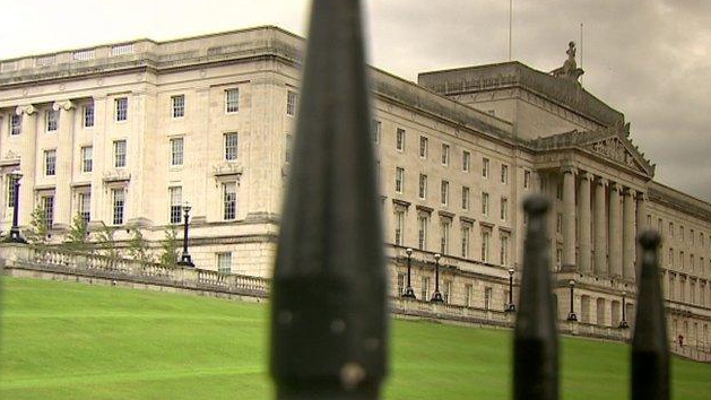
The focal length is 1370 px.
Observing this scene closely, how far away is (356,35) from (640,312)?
5.58 ft

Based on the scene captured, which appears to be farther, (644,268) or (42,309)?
(42,309)

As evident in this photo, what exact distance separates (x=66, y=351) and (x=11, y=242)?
24076 mm

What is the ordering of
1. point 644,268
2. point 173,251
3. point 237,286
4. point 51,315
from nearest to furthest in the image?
point 644,268 < point 51,315 < point 237,286 < point 173,251

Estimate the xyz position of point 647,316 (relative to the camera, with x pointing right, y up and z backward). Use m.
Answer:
(0.88, -0.35, -4.10)

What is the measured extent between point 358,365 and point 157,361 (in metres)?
31.0

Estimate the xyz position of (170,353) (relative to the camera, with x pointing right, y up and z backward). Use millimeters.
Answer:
(-4608, -3810, -34264)

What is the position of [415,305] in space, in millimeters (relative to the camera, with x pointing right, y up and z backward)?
(2919, -5150, -66869)

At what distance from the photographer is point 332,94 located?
2713 mm

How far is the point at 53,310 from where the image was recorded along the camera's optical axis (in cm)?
3920

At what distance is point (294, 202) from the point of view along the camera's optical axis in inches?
106

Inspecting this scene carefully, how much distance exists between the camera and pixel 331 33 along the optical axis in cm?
275

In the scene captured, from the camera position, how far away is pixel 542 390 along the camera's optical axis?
355 cm

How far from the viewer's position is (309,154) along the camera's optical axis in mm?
2695

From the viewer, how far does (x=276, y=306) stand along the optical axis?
2713mm

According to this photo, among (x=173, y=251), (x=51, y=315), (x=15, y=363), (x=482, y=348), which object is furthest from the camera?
(x=173, y=251)

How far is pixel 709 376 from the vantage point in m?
57.5

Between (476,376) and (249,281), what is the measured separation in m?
26.8

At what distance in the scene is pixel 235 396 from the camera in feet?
95.0

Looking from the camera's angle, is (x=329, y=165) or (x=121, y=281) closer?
(x=329, y=165)

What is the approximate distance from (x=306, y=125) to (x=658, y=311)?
1.75 m

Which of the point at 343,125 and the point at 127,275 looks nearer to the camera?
the point at 343,125

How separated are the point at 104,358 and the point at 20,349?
192 cm
